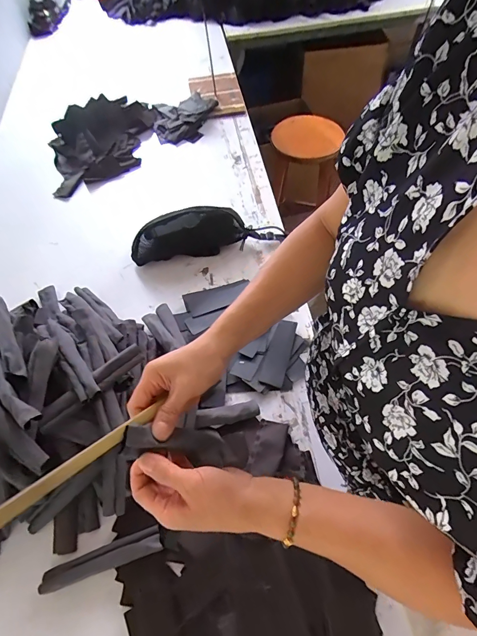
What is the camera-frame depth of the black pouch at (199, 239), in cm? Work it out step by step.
Edges: (131, 253), (285, 232)
Actual span across the line of sight ≈ 37.4 cm
Span in the image = √((285 − 131)² + (253 − 232)²) = 155 px
Focal length ≈ 360 px
Depth = focal length × actual span ÷ span in the image = 360 × 37.4 ÷ 155 = 86.9 cm
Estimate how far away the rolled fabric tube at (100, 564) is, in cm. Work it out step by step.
Edges: (39, 584), (160, 537)
Actual span across the line of sight ≈ 19.6 cm
Span in the image = √((160 − 39)² + (584 − 537)²) = 130 px
Depth = focal length × actual span ÷ span in the image = 360 × 19.6 ÷ 130 = 54.3 cm
